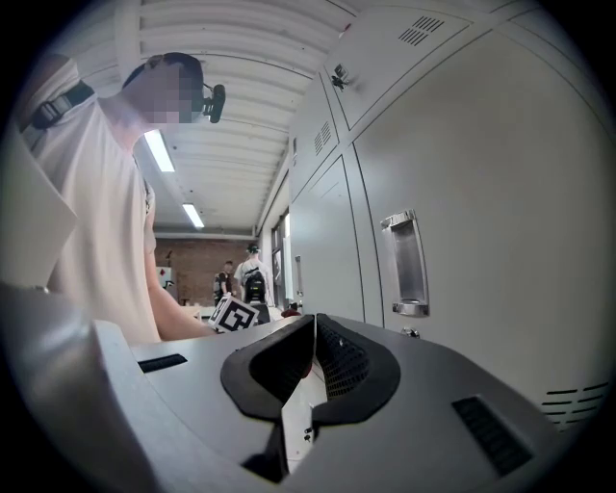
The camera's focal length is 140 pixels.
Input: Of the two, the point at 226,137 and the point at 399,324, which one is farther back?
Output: The point at 226,137.
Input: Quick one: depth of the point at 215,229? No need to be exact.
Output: 378 cm.
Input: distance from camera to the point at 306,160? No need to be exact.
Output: 38 cm.
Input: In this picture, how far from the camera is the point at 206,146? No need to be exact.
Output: 152 cm.
